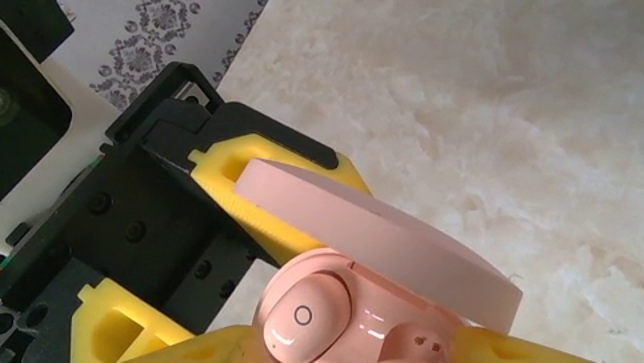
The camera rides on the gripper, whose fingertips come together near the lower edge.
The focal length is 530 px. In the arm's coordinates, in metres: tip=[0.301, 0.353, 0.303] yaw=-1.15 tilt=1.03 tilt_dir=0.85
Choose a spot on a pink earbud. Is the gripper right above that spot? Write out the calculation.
Pink earbud: at (312, 314)
Going straight down, the gripper lands at: (382, 354)
Gap right in the image ≈ -0.013 m
Gap up in the image ≈ 0.008 m
Image right, in the arm's axes = (cos(yaw), sin(yaw)) = (cos(-1.15), sin(-1.15)) = (0.408, -0.913)
Image up, in the arm's axes = (-sin(yaw), cos(yaw)) = (0.913, 0.408)
Move = gap right × image right + gap up × image up = -0.013 × (0.408, -0.913) + 0.008 × (0.913, 0.408) = (0.002, 0.015) m
Goal = tip + move = (0.301, 0.353) + (0.002, 0.015) = (0.303, 0.368) m
Distance to move = √(0.002² + 0.015²) = 0.015 m
Lined up (within 0.02 m)? 0.015 < 0.02, so yes
